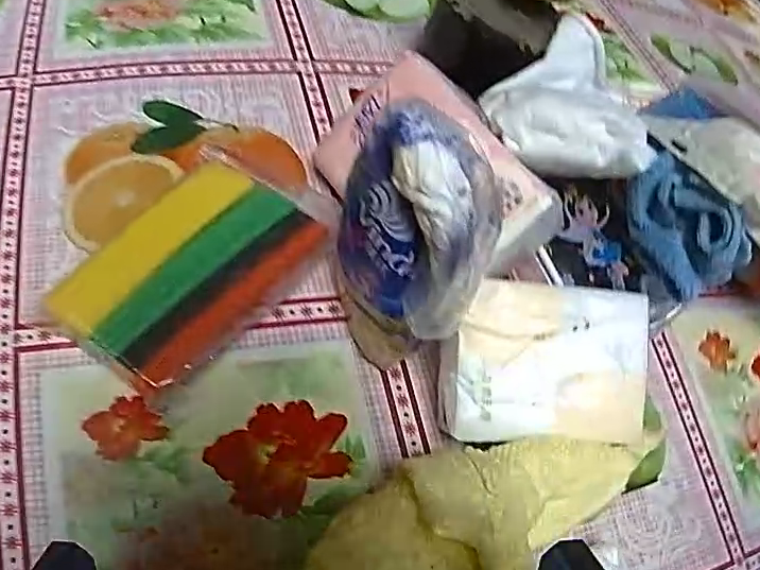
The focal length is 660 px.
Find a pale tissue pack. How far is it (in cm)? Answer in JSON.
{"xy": [539, 359], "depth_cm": 18.9}
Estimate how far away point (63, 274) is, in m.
0.203
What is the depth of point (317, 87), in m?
0.267
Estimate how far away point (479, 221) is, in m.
0.142
